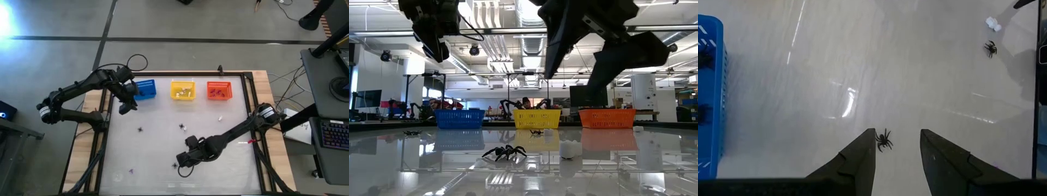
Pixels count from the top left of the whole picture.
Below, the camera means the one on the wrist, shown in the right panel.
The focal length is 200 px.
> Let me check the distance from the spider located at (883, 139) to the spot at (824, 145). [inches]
Somewhere around 3.4in.
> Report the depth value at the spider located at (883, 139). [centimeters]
29.2cm or so.
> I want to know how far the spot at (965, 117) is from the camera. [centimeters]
That's 34.9cm.
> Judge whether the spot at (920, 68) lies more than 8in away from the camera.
Yes.
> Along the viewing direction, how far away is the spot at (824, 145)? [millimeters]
The depth is 265mm.
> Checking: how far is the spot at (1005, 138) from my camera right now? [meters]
The spot at (1005, 138) sits about 0.378m away.
